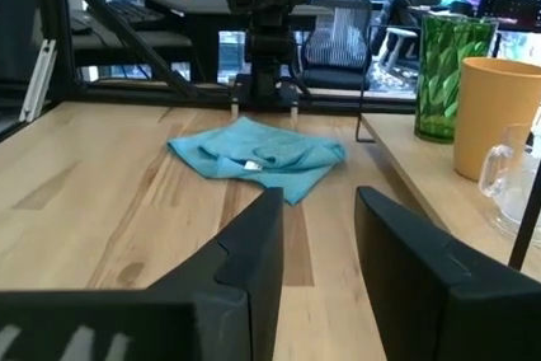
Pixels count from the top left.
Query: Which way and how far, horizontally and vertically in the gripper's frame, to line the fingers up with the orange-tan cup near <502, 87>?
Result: Right: 19.8 cm and down: 4.3 cm
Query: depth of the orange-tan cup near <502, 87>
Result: 40.2 cm
